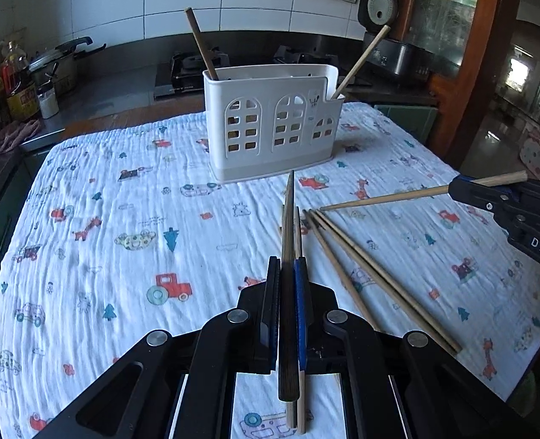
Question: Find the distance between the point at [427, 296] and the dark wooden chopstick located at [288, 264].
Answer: 0.206 m

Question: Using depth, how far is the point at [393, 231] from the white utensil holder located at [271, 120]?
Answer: 0.208 m

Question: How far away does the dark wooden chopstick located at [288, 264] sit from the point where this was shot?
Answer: 0.126 m

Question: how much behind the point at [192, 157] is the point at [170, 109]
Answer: 0.129 m

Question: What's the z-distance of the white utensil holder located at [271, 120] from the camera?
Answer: 0.306 m

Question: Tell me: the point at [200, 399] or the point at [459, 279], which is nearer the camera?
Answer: the point at [200, 399]

